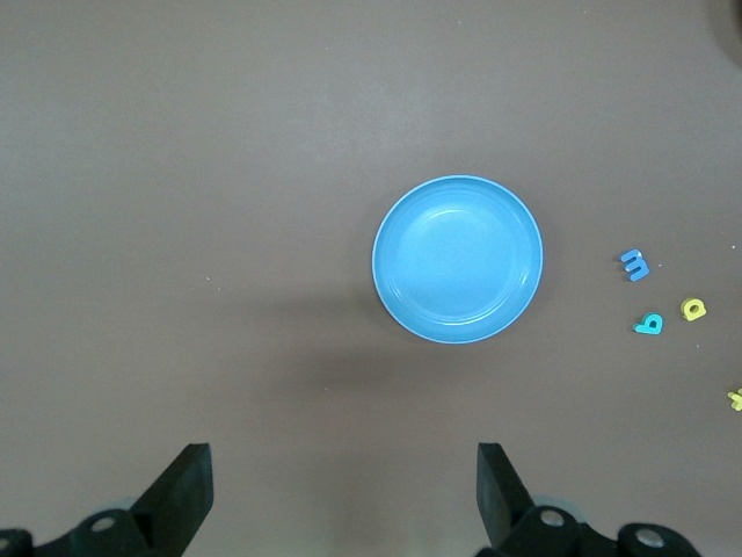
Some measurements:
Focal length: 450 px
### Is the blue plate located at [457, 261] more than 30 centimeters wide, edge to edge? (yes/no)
No

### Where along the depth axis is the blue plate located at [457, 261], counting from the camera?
21.1 inches or so.

